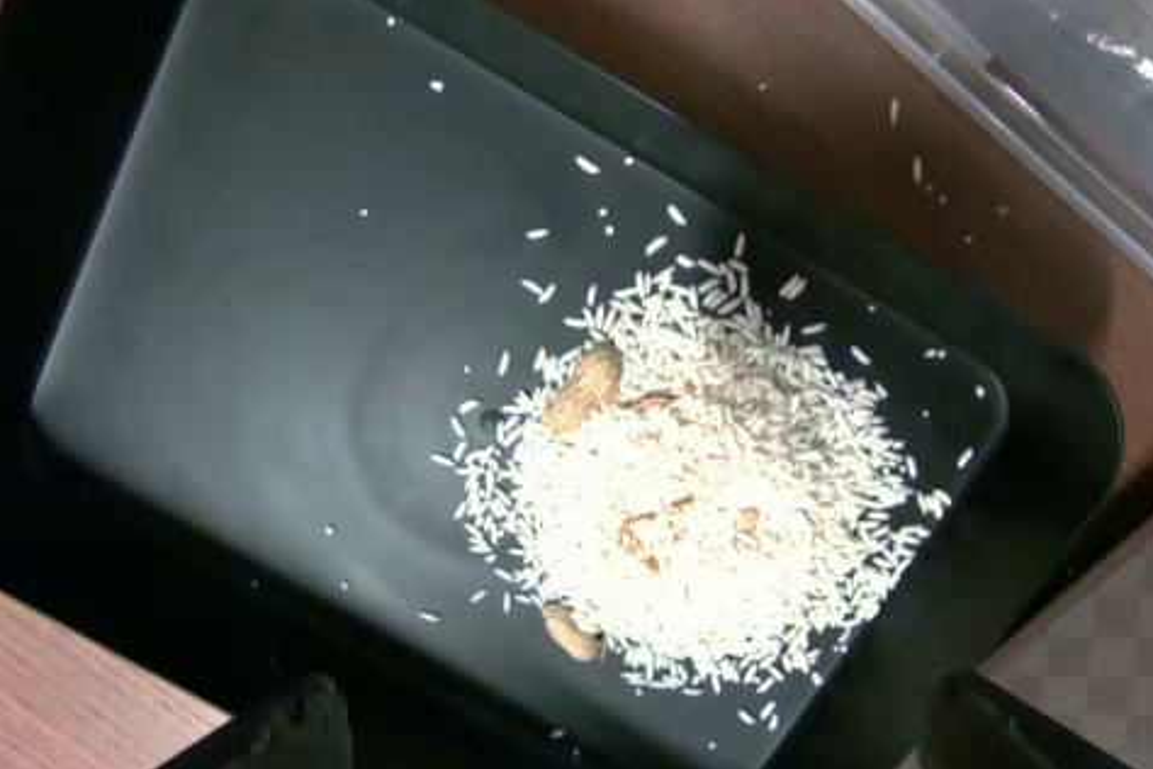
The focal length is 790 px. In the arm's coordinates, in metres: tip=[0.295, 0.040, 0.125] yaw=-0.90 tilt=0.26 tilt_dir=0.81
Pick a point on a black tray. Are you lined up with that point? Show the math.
Black tray: at (276, 59)
Spot straight below the gripper: (640, 468)
Offset right in the picture ~ -0.099 m
Offset up in the picture ~ 0.108 m
Picture right, in the arm's axes = (cos(yaw), sin(yaw)) = (cos(-0.90), sin(-0.90)) = (0.622, -0.783)
Picture up, in the arm's axes = (-sin(yaw), cos(yaw)) = (0.783, 0.622)
Move = offset right * picture right + offset up * picture up = -0.099 * (0.622, -0.783) + 0.108 * (0.783, 0.622) = (0.023, 0.145) m
Goal = tip + move = (0.295, 0.040) + (0.023, 0.145) = (0.318, 0.185) m
Length of the move = sqrt(0.023**2 + 0.145**2) = 0.147 m
Lined up (within 0.02 m)? 0.147 >= 0.02, so no
